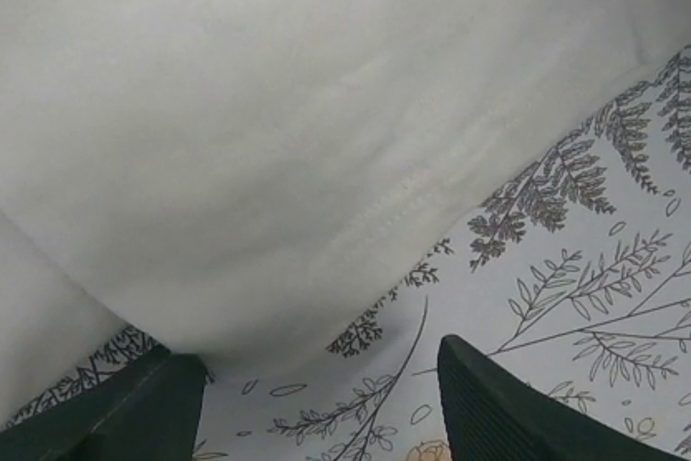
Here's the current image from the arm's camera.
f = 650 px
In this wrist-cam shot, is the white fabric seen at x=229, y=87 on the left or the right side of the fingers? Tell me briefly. For the white fabric seen at x=229, y=87, it's left.
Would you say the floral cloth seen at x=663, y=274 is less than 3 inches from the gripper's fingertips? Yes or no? No.
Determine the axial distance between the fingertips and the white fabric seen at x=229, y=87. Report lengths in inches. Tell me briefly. Around 0.7 inches forward.
